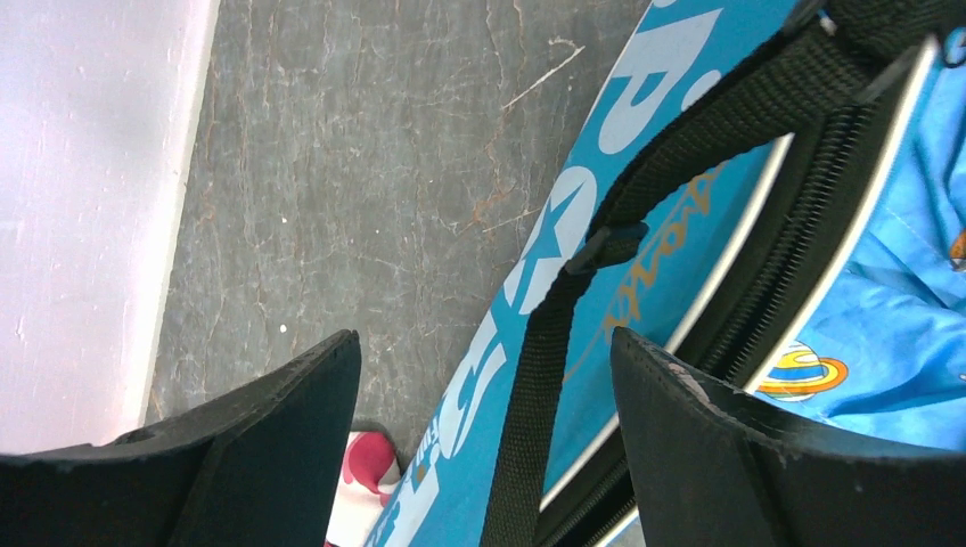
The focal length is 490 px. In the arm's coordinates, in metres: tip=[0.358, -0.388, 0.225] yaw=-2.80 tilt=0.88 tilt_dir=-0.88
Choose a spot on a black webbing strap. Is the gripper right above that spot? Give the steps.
Black webbing strap: pixel (840, 51)
Spot straight below the gripper: (602, 280)
Gap right in the picture ≈ 0.084 m
Gap up in the picture ≈ 0.066 m
Picture right, in the arm's axes = (cos(yaw), sin(yaw)) = (cos(-2.80), sin(-2.80)) = (-0.942, -0.335)
Picture up, in the arm's axes = (-sin(yaw), cos(yaw)) = (0.335, -0.942)
Move = gap right × picture right + gap up × picture up = 0.084 × (-0.942, -0.335) + 0.066 × (0.335, -0.942) = (-0.057, -0.090) m
New position = tip + move = (0.358, -0.388) + (-0.057, -0.090) = (0.301, -0.478) m
Length of the move = √((-0.057)² + (-0.090)²) = 0.107 m
Lined up (within 0.02 m)? 0.107 ≥ 0.02, so no
